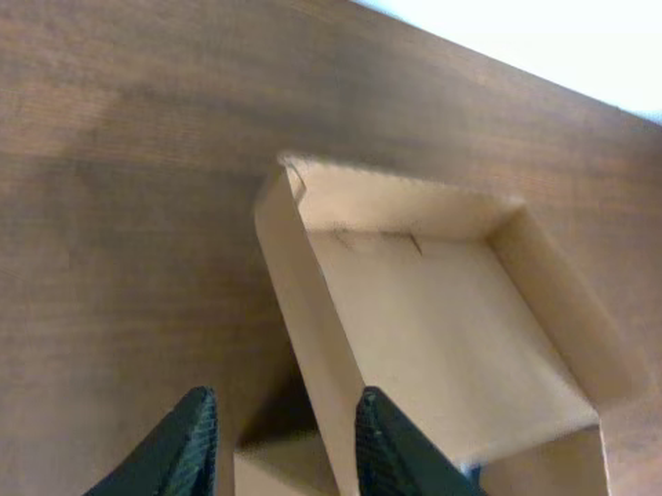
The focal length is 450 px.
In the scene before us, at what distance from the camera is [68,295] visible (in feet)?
0.653

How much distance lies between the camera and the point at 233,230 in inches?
10.09

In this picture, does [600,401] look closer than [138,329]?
No

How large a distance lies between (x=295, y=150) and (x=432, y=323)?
136 millimetres

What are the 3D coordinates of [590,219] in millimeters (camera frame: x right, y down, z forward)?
(292, -32, 531)

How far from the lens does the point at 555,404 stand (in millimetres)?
261

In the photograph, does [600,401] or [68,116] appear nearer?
[68,116]

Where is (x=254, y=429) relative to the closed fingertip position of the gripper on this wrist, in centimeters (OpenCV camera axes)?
(-3.4, 6.8, 15.3)

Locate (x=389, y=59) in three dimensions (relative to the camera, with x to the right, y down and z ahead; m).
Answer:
(0.045, -0.148, 0.358)

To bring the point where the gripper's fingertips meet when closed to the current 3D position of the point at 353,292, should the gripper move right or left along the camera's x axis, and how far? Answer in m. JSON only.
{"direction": "right", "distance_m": 0.020}

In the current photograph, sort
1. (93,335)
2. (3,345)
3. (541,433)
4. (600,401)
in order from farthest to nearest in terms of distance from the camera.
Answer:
(600,401) → (541,433) → (93,335) → (3,345)

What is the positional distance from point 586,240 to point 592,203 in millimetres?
52

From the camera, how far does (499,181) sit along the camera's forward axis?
429 millimetres

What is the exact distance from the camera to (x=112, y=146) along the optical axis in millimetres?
220

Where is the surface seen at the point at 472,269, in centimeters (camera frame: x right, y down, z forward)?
(9.1, 1.4, 30.0)

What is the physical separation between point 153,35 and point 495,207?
23.6cm

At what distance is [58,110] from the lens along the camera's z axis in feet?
0.678

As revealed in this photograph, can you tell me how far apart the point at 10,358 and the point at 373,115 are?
0.275 metres

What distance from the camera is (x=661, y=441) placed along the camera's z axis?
562mm

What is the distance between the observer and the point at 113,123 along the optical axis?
0.729 feet

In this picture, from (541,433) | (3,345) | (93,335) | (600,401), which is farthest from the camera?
(600,401)

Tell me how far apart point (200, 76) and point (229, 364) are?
0.547 ft

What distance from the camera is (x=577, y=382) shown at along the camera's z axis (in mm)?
284

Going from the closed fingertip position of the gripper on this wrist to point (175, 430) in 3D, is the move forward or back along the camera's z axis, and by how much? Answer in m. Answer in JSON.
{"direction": "back", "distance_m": 0.025}

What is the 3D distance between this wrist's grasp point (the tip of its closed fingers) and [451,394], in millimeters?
150

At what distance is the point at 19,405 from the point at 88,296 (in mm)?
54

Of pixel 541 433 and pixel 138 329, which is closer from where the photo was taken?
pixel 138 329
